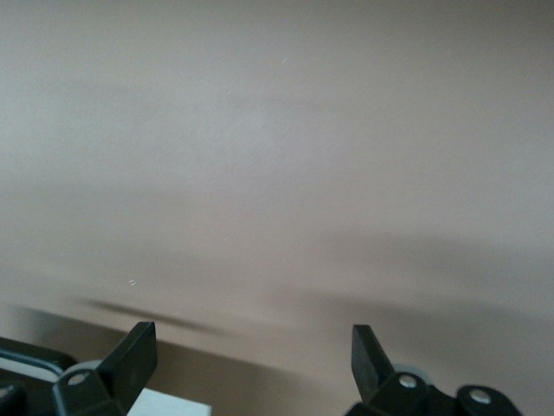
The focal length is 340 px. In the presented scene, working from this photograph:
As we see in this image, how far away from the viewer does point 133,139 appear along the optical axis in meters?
0.365

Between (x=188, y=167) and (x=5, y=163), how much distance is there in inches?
9.57

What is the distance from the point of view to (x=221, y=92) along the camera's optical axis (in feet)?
1.116

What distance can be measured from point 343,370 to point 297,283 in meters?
0.098

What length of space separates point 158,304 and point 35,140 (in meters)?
0.244

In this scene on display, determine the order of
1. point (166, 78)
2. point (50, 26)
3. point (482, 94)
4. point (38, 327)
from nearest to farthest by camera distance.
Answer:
point (482, 94) < point (166, 78) < point (50, 26) < point (38, 327)

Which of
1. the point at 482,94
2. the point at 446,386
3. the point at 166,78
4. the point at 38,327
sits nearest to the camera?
the point at 482,94

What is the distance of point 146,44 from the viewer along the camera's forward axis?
1.162 ft

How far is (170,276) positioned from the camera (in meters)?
0.367

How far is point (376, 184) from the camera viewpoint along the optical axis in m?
0.314

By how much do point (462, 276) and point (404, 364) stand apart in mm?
101

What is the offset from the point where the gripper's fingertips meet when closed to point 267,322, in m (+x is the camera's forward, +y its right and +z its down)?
(0.184, -0.002, 0.058)

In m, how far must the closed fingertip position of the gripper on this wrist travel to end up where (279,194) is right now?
0.187

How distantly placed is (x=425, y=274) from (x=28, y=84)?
1.587ft

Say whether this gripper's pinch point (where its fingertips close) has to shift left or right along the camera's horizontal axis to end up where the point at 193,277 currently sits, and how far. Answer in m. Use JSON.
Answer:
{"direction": "left", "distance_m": 0.082}

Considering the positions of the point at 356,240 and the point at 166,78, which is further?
the point at 166,78

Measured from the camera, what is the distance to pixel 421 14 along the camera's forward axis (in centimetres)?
29.6

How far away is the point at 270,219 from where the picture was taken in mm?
339

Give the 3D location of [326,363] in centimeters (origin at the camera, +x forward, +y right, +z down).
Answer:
(33.7, 4.8, 15.6)

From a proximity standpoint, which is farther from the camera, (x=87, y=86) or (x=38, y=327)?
(x=38, y=327)

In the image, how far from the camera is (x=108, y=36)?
363 mm

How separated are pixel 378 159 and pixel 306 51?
0.124m

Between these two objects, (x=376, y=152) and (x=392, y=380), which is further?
(x=376, y=152)

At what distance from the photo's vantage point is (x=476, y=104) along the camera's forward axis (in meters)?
0.291

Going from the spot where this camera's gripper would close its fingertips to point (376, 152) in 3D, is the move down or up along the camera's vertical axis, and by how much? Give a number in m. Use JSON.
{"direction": "up", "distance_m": 0.113}

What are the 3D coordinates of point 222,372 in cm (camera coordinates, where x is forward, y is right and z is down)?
(36.3, -6.2, 17.7)

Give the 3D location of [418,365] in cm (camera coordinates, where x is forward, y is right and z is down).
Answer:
(31.8, 13.3, 14.9)
